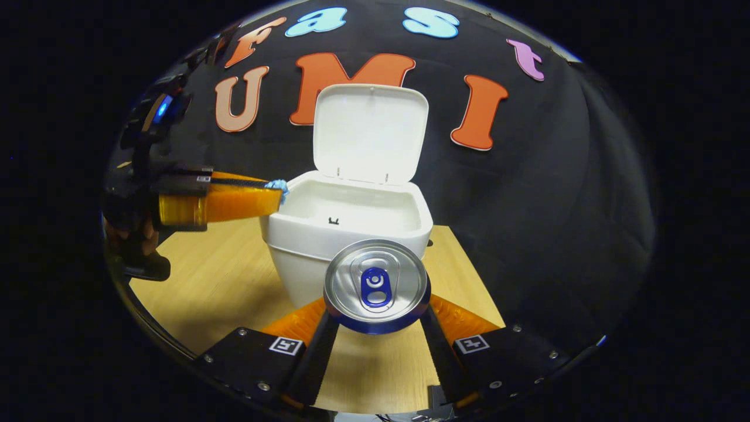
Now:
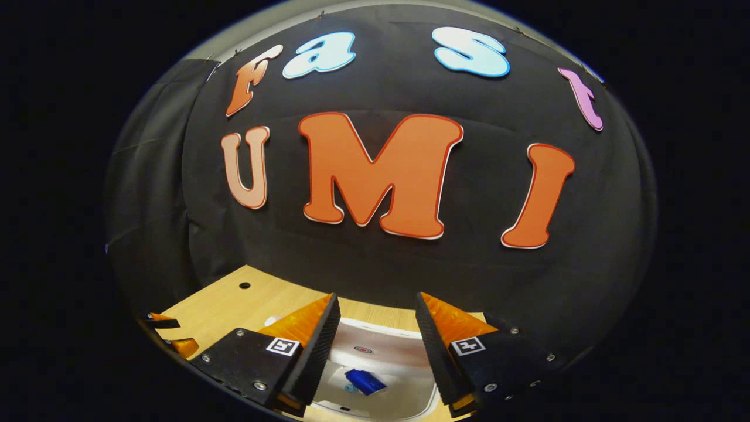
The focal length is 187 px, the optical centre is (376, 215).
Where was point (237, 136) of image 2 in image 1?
[234, 78]
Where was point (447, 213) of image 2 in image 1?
hidden
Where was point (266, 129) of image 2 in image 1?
[266, 67]
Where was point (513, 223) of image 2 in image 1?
[458, 125]
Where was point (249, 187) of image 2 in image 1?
[239, 114]
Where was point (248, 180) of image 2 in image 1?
[239, 108]
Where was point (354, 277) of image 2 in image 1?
hidden
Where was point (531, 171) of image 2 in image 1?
[468, 91]
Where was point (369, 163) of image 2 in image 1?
[347, 79]
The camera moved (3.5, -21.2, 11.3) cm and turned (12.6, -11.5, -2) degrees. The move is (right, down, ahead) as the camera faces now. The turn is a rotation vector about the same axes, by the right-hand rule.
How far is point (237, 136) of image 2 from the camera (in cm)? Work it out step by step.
Match in image 1: (234, 78)
Lens distortion: too large to triangulate
Depth by eye ~ 42.1 cm
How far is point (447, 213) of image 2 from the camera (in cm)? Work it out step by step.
Match in image 1: hidden, so can't triangulate
Depth by eye ~ 38.5 cm
